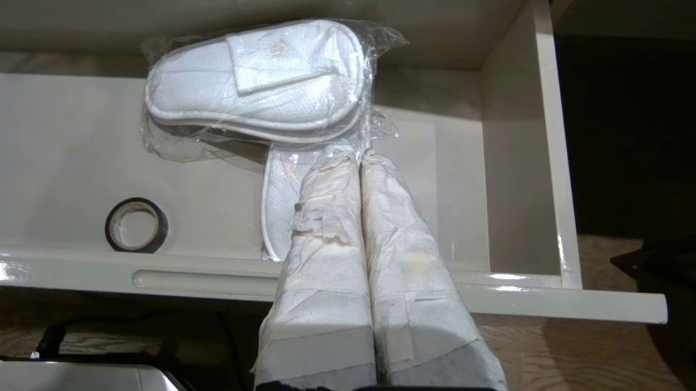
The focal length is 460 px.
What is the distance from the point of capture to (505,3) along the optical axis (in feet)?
1.45

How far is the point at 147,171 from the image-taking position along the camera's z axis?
47.4 centimetres

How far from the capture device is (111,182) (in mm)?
468

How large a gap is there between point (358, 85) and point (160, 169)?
225mm

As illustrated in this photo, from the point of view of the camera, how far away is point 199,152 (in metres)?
0.48

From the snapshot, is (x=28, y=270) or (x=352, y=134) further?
(x=352, y=134)

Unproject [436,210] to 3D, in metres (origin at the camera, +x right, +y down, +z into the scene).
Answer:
(0.089, 0.015, 0.476)

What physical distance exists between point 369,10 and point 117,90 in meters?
0.29

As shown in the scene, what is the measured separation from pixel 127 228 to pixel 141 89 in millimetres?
160

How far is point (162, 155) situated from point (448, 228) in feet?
1.02

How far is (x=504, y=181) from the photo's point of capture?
0.45 meters

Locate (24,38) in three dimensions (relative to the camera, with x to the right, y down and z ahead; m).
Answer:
(-0.374, -0.182, 0.500)

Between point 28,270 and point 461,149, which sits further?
point 461,149

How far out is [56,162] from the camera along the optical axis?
470 millimetres

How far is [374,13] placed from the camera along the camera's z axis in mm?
461

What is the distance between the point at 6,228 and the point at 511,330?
80.6 centimetres

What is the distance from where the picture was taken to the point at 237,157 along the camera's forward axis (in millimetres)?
484

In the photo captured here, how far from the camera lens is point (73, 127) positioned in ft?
1.58

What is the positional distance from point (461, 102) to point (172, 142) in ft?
1.05

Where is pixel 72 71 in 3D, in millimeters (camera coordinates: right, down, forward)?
(-319, -143, 505)

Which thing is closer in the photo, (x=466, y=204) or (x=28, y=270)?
(x=28, y=270)
